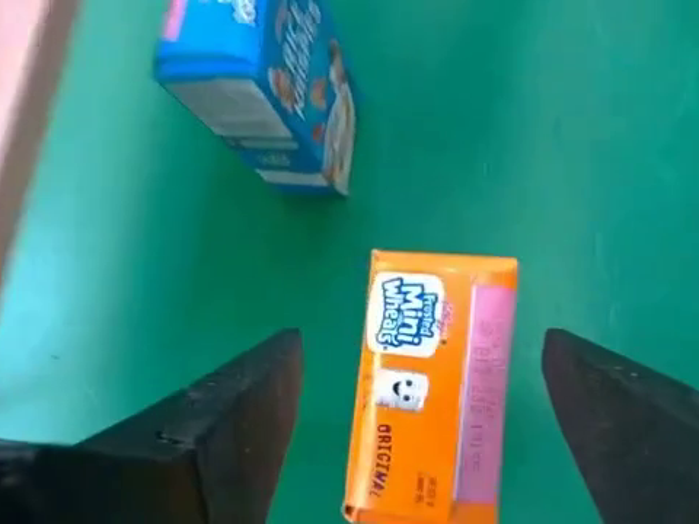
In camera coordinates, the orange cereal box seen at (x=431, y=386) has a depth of 12 cm.
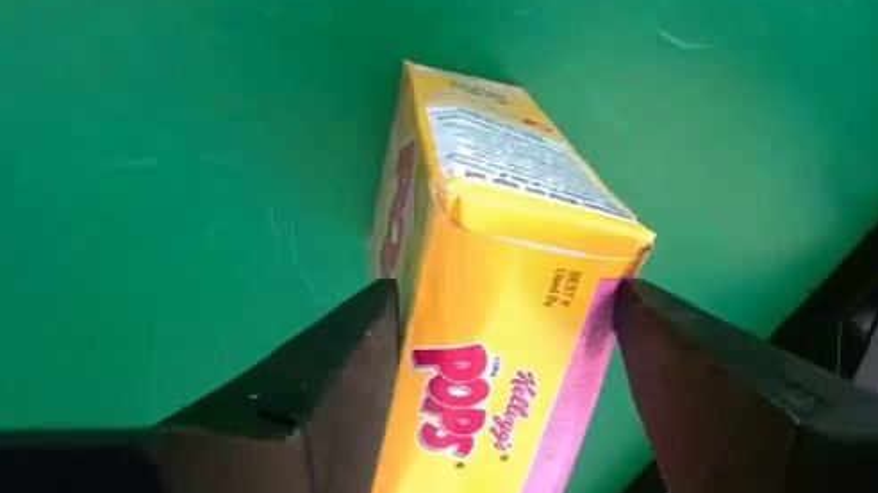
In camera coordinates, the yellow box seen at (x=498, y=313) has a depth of 9 cm.
